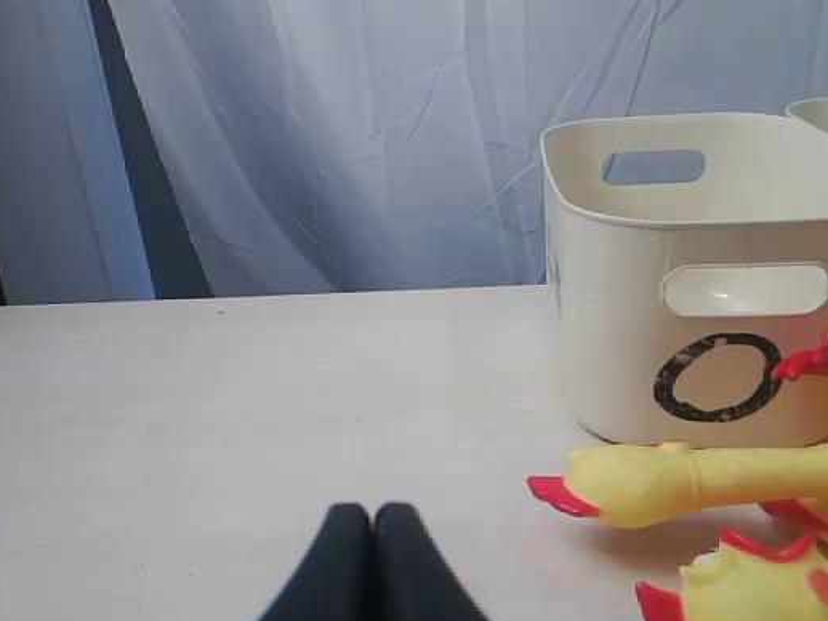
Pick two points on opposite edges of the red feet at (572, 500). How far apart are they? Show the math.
True size ~ 3.9 cm
Edge pixels: (531, 477), (598, 515)
Apparent size = sqrt((598 - 531)**2 + (515 - 477)**2) = 77 px
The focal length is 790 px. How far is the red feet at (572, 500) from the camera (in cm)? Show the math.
Distance = focal length * true size / apparent size = 790 * 3.9 / 77 = 40.0 cm
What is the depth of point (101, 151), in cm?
95.7
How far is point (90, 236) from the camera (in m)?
1.04
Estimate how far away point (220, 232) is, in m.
0.99
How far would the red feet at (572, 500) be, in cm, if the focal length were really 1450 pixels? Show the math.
Distance = focal length * true size / apparent size = 1450 * 3.9 / 77 = 73.4 cm
